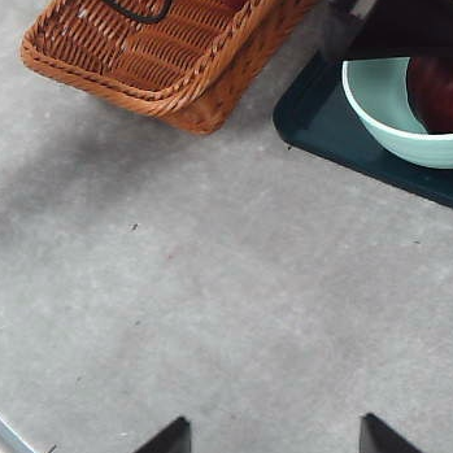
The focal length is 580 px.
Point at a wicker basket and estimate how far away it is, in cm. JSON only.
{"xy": [179, 88], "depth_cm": 36.9}
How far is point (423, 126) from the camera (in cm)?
35.4
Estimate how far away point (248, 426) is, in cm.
31.9
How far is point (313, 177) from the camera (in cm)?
38.1
